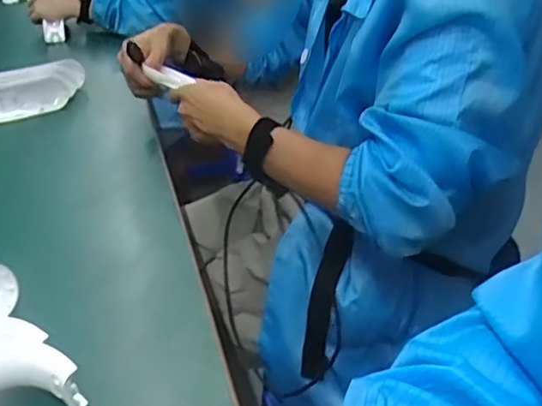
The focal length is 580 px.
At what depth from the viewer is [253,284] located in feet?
2.714

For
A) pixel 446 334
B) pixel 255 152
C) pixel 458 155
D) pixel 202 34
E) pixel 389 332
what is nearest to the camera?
pixel 446 334

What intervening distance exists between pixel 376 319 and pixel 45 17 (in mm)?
1002

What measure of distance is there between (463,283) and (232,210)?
336 mm

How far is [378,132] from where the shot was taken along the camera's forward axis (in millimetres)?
576

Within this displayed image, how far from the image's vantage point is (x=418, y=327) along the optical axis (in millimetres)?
754

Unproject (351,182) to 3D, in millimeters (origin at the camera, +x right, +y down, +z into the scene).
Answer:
(80, -20, 583)

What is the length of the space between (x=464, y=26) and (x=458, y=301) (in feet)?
1.310

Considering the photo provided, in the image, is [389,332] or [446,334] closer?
[446,334]

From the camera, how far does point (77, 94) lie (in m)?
0.966

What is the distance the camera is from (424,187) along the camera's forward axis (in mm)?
559

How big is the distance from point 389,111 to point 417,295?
0.952ft

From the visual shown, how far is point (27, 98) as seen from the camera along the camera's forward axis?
0.891m

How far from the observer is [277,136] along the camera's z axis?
2.100 feet

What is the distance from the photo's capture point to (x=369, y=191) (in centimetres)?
57.5

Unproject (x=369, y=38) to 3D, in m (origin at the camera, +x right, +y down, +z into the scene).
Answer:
(0.096, -0.161, 0.569)

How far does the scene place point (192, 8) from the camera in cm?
120.8

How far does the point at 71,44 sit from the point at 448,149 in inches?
41.60

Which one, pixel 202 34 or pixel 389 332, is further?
pixel 202 34

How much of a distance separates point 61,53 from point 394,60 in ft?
3.141

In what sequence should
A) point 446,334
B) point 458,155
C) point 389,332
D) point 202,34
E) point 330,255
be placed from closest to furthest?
point 446,334
point 458,155
point 389,332
point 330,255
point 202,34

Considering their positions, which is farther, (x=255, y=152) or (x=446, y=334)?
(x=255, y=152)

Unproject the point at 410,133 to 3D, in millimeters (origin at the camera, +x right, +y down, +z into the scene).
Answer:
(131, -66, 549)
